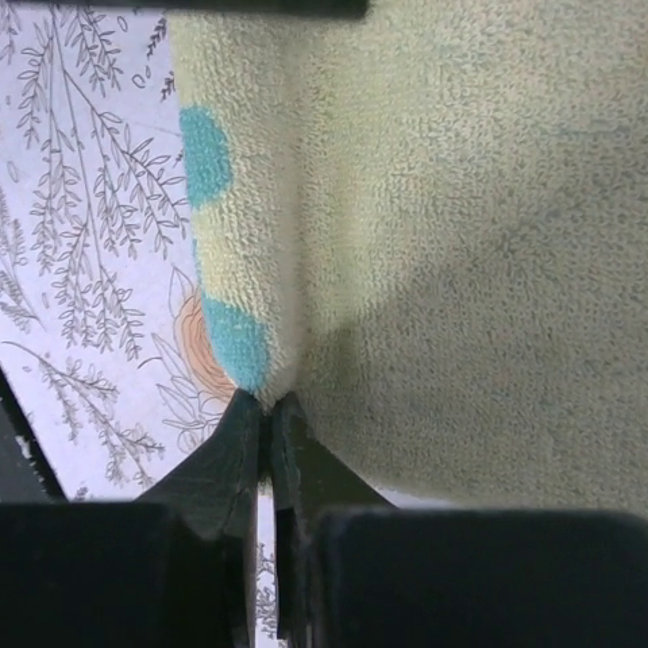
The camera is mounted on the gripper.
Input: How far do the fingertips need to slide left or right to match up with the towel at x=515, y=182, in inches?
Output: 2.0 right
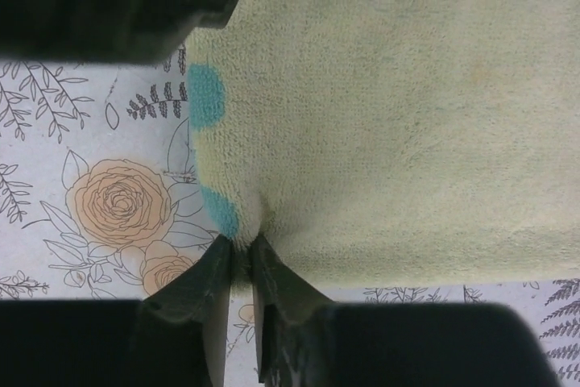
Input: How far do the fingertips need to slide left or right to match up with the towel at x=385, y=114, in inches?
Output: 2.0 right
